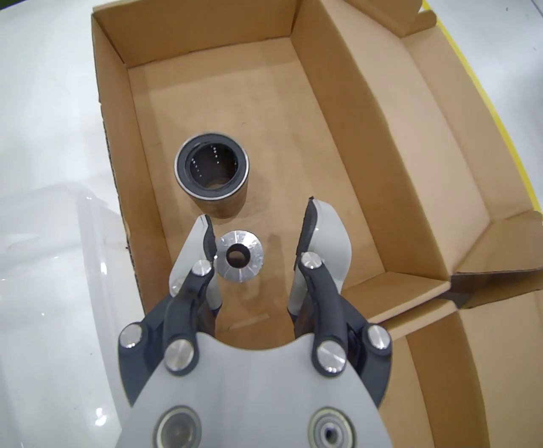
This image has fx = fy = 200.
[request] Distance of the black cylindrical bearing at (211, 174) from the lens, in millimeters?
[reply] The black cylindrical bearing at (211, 174) is at a depth of 168 mm.
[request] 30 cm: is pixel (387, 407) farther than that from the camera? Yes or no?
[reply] No.
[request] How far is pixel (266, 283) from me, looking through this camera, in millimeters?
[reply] The z-distance from the camera to pixel (266, 283) is 192 mm.
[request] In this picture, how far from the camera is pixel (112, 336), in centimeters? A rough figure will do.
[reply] The distance between the lens and pixel (112, 336) is 18 cm.
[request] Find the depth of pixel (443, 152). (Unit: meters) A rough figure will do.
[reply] From the lens, pixel (443, 152) is about 0.21 m away.
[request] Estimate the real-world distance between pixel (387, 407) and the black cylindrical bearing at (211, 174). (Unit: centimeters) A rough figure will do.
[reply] Pixel (387, 407) and the black cylindrical bearing at (211, 174) sit about 28 cm from each other.
